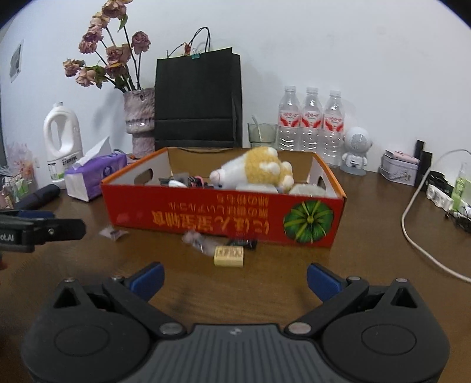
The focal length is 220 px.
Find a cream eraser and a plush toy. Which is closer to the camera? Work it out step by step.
Cream eraser: at (226, 255), depth ≈ 23.5 cm
Plush toy: at (260, 165), depth ≈ 31.3 cm
Depths: 23.5 < 31.3
Closer to the camera: cream eraser
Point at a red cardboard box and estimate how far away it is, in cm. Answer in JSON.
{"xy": [136, 201], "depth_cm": 27.1}
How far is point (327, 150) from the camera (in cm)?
57.2
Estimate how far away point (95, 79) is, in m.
0.51
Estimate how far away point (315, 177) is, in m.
0.39
